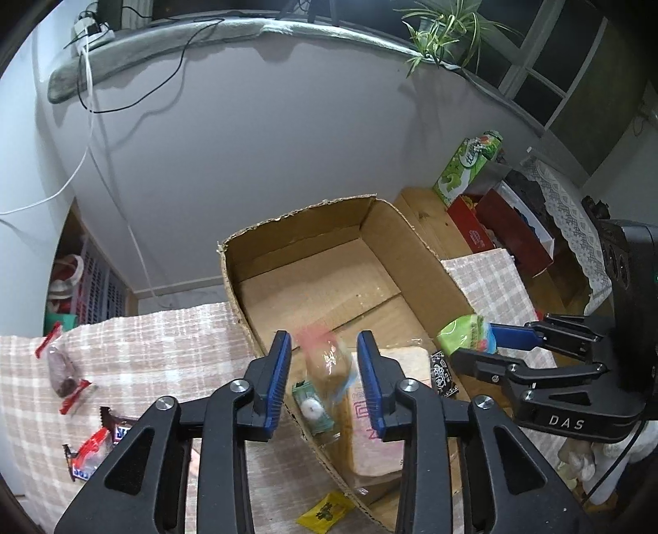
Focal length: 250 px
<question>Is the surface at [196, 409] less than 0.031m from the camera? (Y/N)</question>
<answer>N</answer>
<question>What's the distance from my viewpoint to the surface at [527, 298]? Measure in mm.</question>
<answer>320mm.</answer>
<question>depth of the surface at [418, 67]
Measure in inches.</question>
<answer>15.8in.</answer>
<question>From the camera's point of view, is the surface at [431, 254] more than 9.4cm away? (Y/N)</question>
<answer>Y</answer>
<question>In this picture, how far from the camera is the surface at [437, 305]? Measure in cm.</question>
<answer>Around 23.0cm.</answer>
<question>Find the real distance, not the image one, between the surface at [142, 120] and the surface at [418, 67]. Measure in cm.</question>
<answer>Looks like 59.6cm.</answer>
